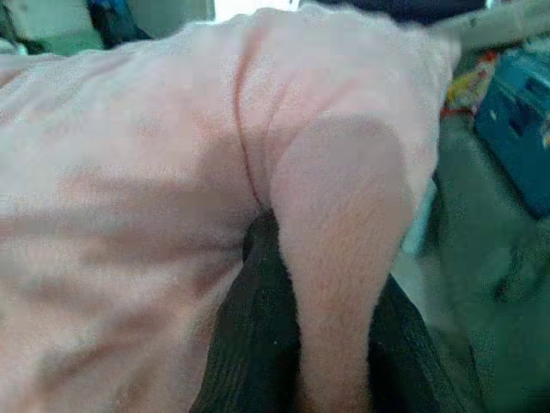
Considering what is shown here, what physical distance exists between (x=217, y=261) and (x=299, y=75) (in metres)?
0.06

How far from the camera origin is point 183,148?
0.10 m

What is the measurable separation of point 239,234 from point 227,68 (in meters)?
0.05

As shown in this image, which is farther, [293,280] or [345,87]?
[345,87]

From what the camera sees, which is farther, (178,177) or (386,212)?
(178,177)

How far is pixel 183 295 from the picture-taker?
0.09 meters

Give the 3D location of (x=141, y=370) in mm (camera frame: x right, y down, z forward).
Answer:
(-32, 40, 83)

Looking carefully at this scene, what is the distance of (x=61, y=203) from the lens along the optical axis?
92 millimetres

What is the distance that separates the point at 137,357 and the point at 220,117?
0.212ft

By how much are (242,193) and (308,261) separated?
0.147 feet

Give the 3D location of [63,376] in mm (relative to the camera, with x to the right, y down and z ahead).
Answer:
(-50, 40, 83)

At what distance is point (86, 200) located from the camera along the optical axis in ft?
0.30

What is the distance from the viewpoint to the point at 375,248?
0.197ft

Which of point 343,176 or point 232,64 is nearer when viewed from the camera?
point 343,176

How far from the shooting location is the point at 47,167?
0.318ft

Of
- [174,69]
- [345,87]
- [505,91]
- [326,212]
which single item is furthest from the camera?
[505,91]

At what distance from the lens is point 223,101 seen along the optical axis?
0.324ft

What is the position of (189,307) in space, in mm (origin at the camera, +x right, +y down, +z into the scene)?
(-22, 26, 89)

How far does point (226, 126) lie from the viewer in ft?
0.32

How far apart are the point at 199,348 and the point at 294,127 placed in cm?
5.8

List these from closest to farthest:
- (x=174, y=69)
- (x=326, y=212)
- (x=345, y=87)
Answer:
1. (x=326, y=212)
2. (x=345, y=87)
3. (x=174, y=69)

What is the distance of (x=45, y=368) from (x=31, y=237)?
0.03m

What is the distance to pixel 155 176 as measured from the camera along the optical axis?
0.310 feet
